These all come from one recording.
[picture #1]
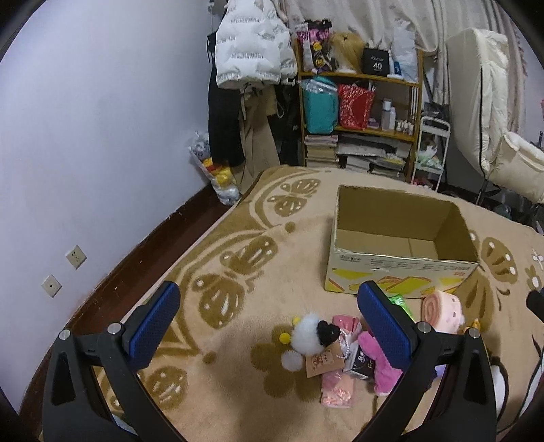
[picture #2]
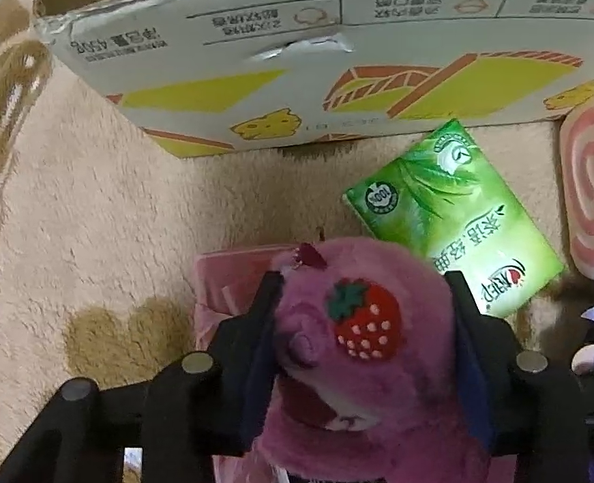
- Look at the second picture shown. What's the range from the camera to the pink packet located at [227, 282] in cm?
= 15.4
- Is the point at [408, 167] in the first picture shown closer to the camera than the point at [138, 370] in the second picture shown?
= No.
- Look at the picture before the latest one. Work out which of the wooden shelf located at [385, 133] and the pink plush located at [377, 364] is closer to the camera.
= pink plush
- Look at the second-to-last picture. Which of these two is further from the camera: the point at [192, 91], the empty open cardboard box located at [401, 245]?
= point at [192, 91]
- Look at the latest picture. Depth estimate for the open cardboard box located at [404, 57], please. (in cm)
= 11.0
